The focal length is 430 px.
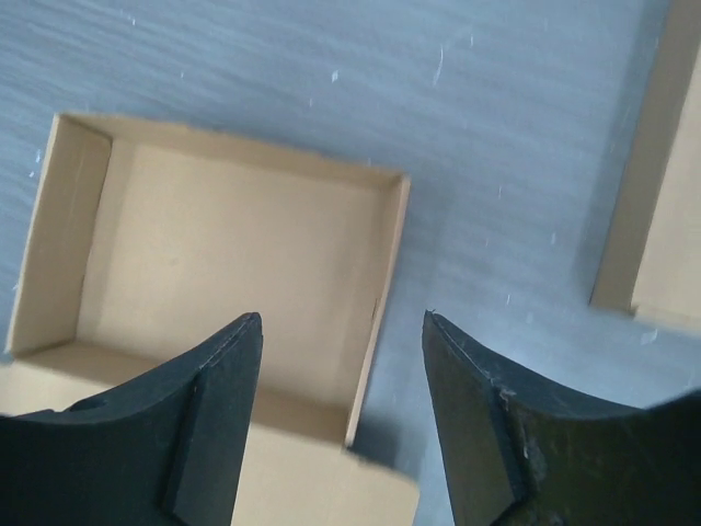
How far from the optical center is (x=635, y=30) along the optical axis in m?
0.323

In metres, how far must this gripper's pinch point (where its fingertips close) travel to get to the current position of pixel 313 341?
0.206

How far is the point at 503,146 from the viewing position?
0.333 meters

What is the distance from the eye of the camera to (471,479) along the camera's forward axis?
0.308ft

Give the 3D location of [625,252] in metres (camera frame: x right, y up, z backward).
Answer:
(0.188, 0.010, -0.285)

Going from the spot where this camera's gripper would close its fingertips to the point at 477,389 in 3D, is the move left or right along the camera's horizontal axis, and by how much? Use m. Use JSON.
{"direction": "right", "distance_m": 0.029}

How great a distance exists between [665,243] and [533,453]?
0.266 metres

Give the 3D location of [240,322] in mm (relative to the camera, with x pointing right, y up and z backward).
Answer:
(-32, -17, -133)

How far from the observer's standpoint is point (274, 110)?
354 millimetres

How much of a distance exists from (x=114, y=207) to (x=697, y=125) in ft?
1.413

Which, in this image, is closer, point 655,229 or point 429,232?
point 655,229

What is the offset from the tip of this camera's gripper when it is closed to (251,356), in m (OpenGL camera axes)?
(-0.027, -0.010, 0.014)

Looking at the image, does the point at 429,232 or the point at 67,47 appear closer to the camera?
the point at 429,232

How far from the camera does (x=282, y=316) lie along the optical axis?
13.88 inches

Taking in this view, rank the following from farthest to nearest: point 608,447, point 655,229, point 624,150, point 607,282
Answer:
point 624,150
point 607,282
point 655,229
point 608,447

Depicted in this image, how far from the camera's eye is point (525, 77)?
13.05 inches

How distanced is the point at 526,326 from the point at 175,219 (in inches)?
11.72

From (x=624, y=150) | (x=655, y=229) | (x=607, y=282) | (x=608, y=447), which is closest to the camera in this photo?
(x=608, y=447)

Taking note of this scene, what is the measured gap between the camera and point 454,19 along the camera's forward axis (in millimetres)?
338

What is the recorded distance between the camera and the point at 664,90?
11.41 inches

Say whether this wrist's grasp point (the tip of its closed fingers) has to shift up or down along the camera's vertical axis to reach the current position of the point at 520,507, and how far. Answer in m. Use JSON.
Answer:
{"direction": "down", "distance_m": 0.022}

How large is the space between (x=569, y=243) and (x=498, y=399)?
0.292m

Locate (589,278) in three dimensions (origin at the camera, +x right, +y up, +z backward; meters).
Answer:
(0.187, -0.008, -0.325)

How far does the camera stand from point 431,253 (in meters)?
0.339

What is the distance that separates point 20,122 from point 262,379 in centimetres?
31.6

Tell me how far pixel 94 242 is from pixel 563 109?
15.81 inches

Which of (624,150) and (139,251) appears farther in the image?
(139,251)
